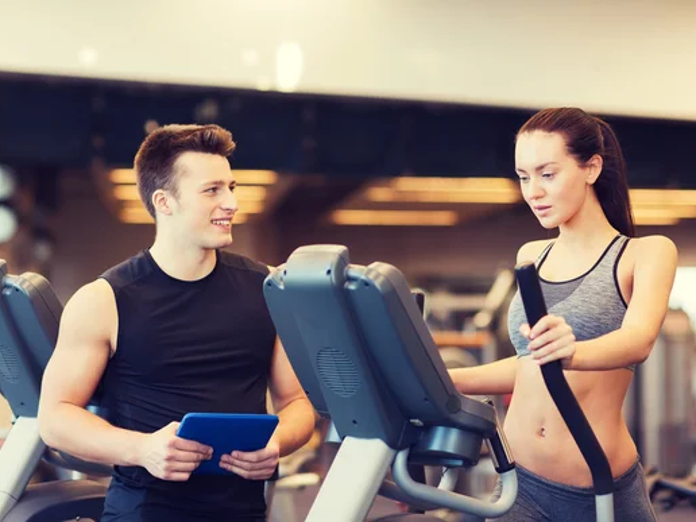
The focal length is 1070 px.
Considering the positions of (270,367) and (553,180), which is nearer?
(553,180)

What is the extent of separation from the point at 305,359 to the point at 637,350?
56cm

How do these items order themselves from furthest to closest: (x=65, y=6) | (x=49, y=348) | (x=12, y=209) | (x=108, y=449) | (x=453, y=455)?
(x=12, y=209) → (x=65, y=6) → (x=49, y=348) → (x=108, y=449) → (x=453, y=455)

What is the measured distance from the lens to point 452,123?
752 cm

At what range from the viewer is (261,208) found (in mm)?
11866

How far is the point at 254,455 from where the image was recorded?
2.08 metres

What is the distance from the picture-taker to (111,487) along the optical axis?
2.30m

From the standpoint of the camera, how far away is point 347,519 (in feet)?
5.76

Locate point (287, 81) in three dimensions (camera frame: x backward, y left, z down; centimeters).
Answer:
(-686, 39, -115)

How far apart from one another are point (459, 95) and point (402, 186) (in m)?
2.91

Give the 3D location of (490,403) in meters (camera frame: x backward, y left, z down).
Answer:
(-1.95, -0.26, 0.26)

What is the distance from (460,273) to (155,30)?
8128 millimetres

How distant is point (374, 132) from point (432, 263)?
681 cm

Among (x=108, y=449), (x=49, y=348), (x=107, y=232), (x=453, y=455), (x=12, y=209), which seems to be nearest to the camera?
(x=453, y=455)

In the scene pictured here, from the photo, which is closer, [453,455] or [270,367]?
[453,455]

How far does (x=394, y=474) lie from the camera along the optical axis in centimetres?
184

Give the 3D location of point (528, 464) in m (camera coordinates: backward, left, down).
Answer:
(-2.03, -0.34, 0.39)

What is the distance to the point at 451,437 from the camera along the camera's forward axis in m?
1.83

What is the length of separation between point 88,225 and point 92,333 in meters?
10.7

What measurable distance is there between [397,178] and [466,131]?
0.59m

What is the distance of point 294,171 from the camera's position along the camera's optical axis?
712 centimetres

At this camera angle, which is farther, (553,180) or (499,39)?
(499,39)

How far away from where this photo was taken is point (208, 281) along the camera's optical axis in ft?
7.82
